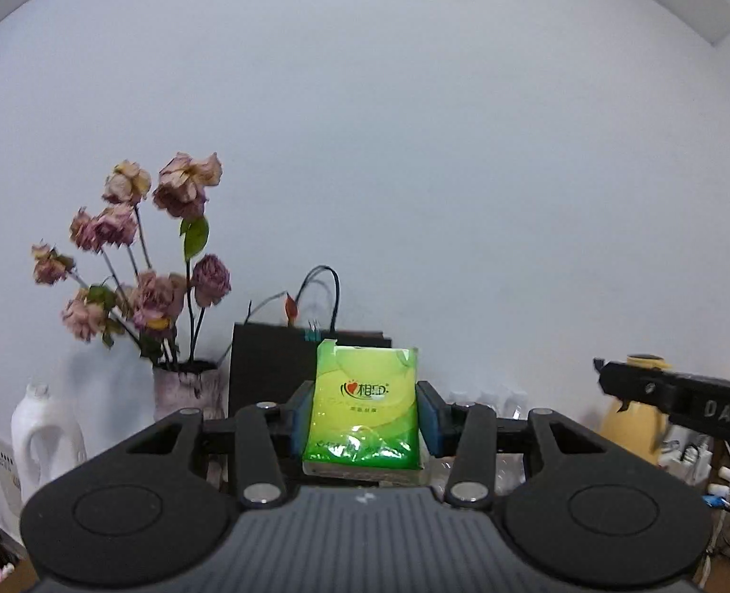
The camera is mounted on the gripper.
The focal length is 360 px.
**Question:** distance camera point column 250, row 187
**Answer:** roughly 632 millimetres

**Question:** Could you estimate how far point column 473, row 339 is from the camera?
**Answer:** roughly 640 millimetres

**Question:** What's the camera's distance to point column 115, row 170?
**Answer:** roughly 388 millimetres

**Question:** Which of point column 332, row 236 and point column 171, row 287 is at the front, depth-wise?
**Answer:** point column 171, row 287

